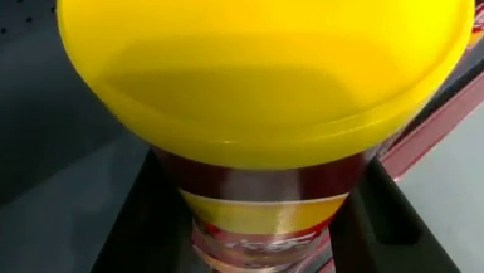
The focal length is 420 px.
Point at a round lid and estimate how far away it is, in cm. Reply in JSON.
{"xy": [265, 20], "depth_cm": 5.6}
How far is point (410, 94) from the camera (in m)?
0.05
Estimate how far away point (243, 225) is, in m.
0.08
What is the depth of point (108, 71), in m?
0.06
